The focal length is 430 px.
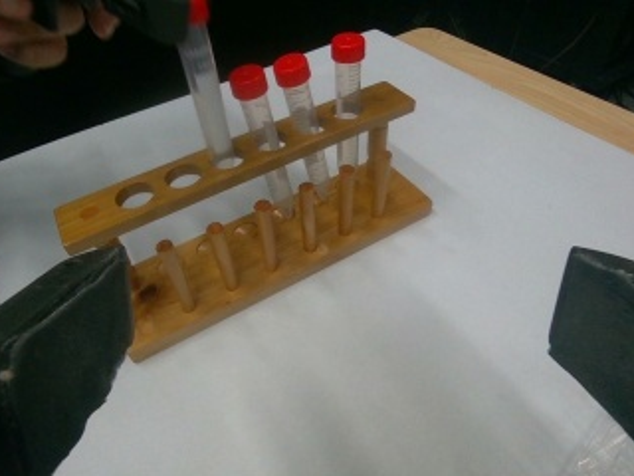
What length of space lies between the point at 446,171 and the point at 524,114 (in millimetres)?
124

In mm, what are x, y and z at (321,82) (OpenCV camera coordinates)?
(5, -180, 499)

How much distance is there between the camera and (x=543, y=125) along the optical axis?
417mm

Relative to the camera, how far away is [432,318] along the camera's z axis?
0.281 m

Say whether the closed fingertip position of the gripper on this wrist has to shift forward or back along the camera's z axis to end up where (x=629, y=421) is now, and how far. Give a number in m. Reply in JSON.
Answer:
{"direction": "back", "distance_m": 0.040}

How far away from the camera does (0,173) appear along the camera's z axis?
15.95 inches

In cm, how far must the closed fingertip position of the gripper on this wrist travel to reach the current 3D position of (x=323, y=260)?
19.1

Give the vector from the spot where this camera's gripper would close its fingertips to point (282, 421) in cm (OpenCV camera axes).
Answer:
(-2.3, 9.6, 12.6)

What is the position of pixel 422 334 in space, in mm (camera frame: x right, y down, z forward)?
(66, 60, 273)

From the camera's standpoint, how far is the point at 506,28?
138.1 cm

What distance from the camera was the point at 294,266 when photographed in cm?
29.5

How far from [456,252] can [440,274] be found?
24 millimetres

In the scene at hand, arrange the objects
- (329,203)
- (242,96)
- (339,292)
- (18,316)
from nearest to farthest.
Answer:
(18,316)
(242,96)
(339,292)
(329,203)

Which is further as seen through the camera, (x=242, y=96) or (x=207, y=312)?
(x=207, y=312)

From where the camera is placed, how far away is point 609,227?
32.8 cm

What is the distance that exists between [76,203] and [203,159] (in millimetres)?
77

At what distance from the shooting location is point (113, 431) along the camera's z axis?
9.32 inches

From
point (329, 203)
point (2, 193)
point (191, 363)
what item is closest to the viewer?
point (191, 363)

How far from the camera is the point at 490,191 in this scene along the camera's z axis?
1.178 feet

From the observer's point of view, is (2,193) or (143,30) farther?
(2,193)

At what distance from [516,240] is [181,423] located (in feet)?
0.848

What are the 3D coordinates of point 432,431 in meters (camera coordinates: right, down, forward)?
(0.062, 0.104, 0.234)

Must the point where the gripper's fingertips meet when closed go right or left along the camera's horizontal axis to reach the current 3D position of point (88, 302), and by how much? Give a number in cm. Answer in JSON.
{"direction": "left", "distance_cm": 4.1}

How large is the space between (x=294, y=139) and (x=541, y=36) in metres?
1.397

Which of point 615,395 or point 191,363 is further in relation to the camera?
point 191,363

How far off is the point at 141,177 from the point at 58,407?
0.211 metres

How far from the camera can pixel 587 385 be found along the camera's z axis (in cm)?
8.0
